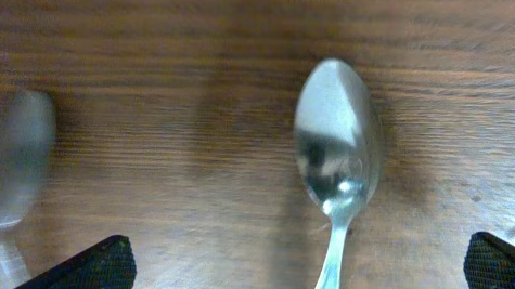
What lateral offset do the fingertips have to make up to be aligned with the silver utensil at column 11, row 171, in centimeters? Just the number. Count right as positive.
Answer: -10.2
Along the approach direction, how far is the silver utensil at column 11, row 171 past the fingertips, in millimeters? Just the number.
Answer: 32
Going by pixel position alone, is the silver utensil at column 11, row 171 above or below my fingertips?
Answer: above
